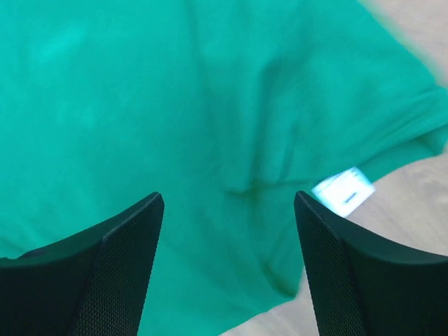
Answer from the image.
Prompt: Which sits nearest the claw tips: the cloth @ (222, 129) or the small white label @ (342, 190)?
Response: The cloth

